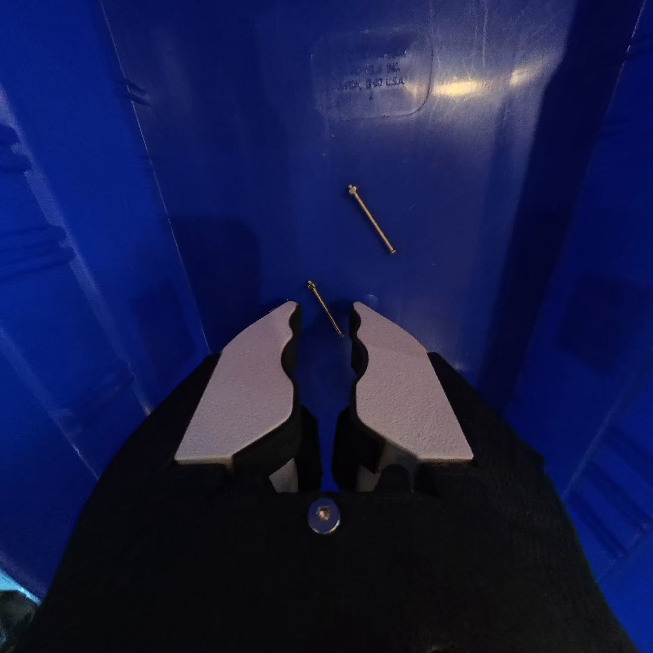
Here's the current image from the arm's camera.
**Question:** Point column 123, row 546 is how far from the camera?
**Answer:** 4.9 cm

**Question:** Point column 298, row 468 is how far from the camera?
**Answer:** 20.7 cm

**Question:** Point column 607, row 570 is how far from the camera?
**Answer:** 12.1 cm

**Question:** Point column 379, row 54 is how far from the camera?
**Answer:** 9.9 cm

